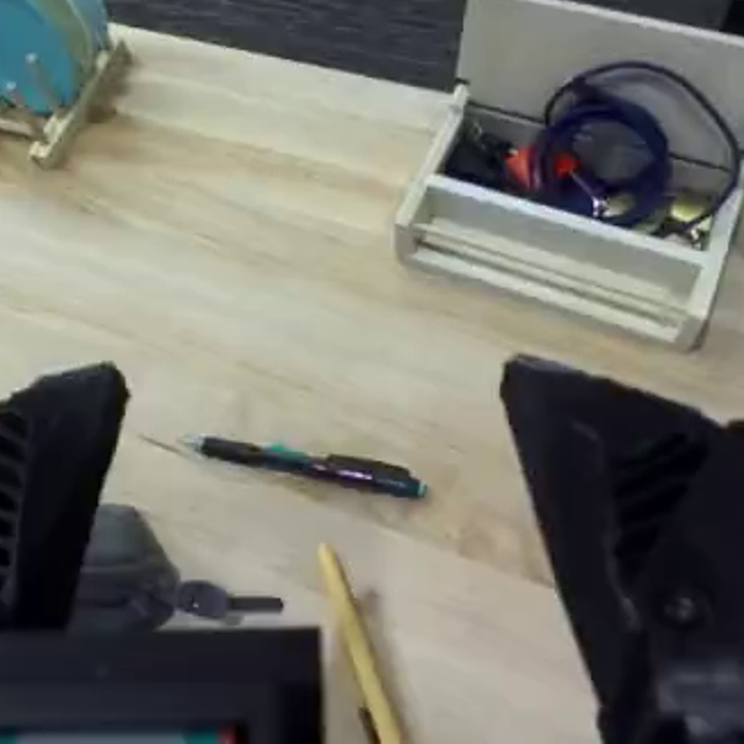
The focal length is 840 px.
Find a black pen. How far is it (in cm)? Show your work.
Location: (311, 464)
Endpoints: (200, 441), (426, 486)
Span in pixels = √((426 - 200)² + (486 - 441)²) = 230 px
Real span ≈ 13.2 cm
Distance = focal length · real span / span in pixels = 840 · 13.2 / 230 = 48.2 cm
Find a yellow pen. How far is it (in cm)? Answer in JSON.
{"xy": [357, 653], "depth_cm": 42.0}
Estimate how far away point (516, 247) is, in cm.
52.5
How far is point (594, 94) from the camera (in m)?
0.488
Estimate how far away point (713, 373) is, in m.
0.479
